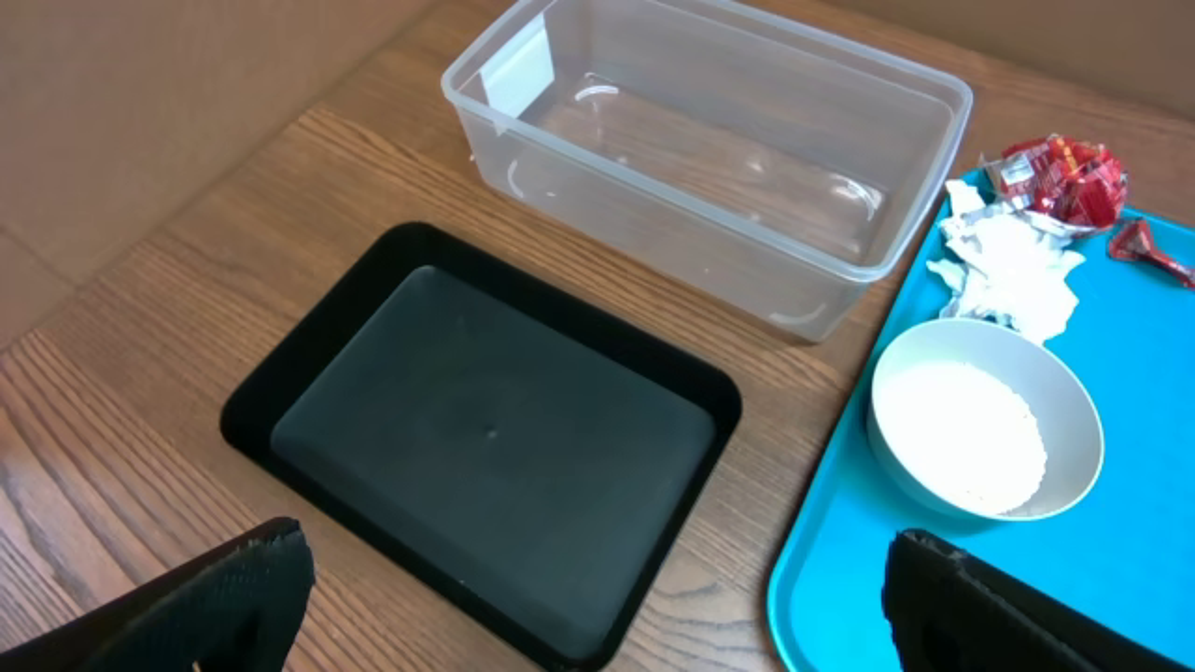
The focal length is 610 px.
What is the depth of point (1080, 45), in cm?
51.3
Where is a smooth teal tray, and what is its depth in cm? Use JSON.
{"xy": [1106, 557], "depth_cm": 33.8}
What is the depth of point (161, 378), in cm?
41.9
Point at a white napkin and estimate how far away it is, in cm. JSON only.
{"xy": [1005, 282], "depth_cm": 39.2}
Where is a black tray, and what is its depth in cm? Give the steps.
Position in the image: (499, 430)
Endpoints: (288, 335), (672, 539)
Span in the image = sqrt((672 - 288)^2 + (539 - 335)^2) = 435 px
Real span: about 27.1 cm
Depth = focal length * real span / span in the image = 610 * 27.1 / 435 = 38.0 cm
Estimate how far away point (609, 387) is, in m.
0.40
